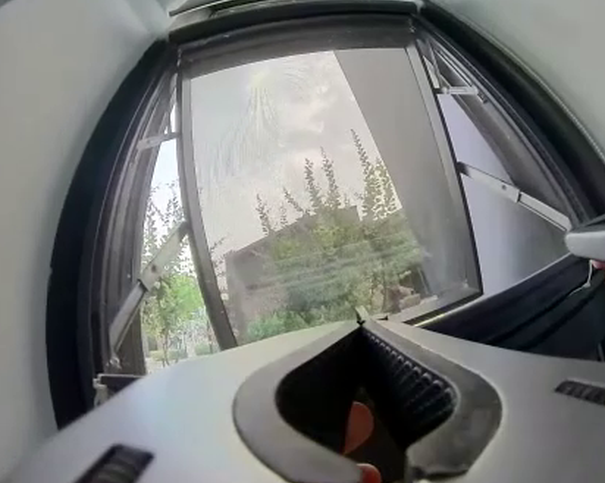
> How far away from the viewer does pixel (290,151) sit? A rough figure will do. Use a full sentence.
Along the camera's viewing axis, pixel (290,151) is 51 cm out.
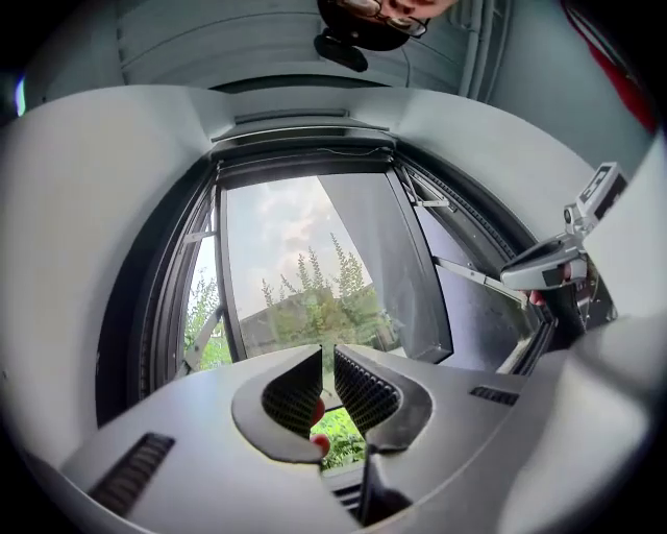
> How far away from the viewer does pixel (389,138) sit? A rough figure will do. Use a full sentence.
Along the camera's viewing axis, pixel (389,138) is 54 cm out.
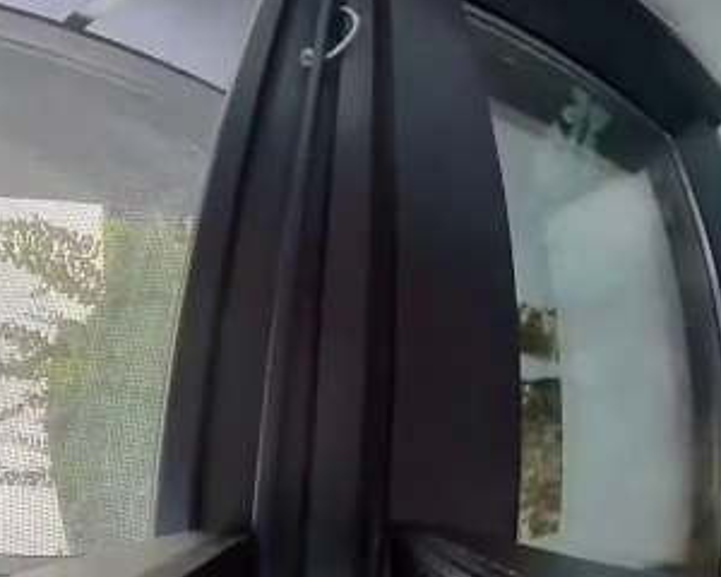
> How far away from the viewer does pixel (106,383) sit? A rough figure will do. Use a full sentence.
Along the camera's viewing axis, pixel (106,383) is 29 cm out.
